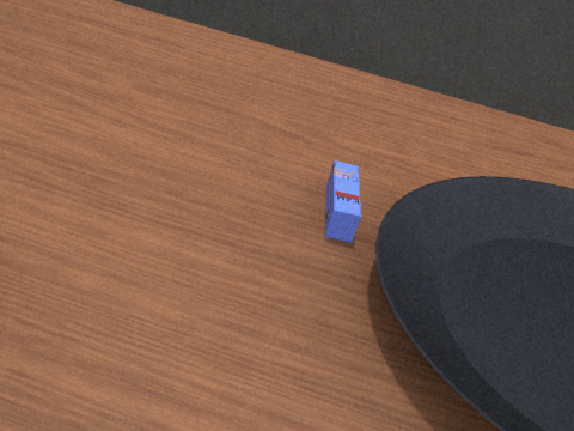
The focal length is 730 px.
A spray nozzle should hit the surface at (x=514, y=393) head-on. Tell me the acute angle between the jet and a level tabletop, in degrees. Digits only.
90

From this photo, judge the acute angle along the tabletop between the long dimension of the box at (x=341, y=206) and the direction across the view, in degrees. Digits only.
87

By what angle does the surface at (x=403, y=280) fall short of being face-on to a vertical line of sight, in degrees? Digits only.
27

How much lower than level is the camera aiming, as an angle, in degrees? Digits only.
32

